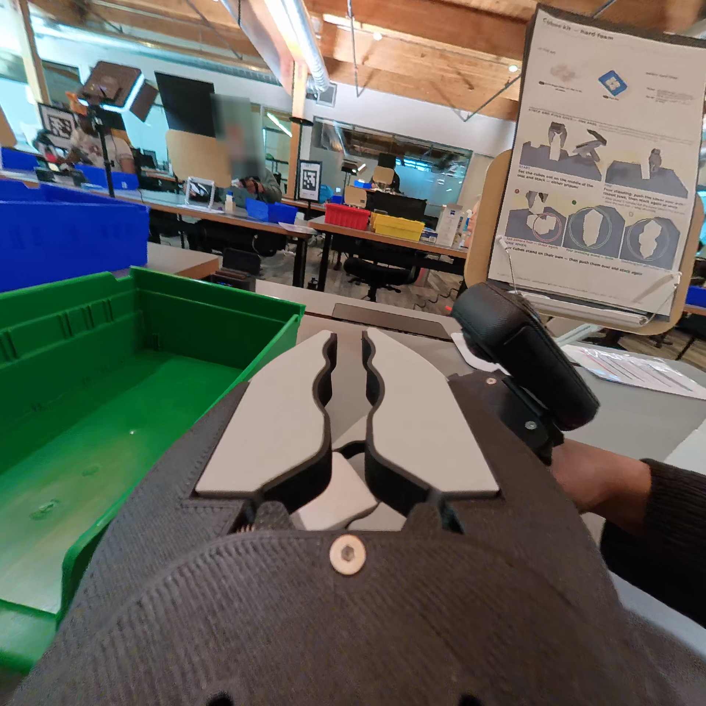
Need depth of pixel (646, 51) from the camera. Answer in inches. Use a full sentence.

The estimated depth of pixel (646, 51) from the camera is 18.4 in.

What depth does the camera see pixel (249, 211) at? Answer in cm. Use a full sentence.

Relative to the camera, pixel (249, 211) sits at a depth of 192.7 cm.

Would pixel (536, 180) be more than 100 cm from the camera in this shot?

No

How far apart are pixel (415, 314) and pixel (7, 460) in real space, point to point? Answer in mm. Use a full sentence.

distance from pixel (415, 314) to pixel (7, 460) is roughly 684 mm

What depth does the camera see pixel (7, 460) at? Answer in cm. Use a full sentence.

The distance from the camera to pixel (7, 460) is 21.8 cm.

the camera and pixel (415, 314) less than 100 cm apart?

Yes

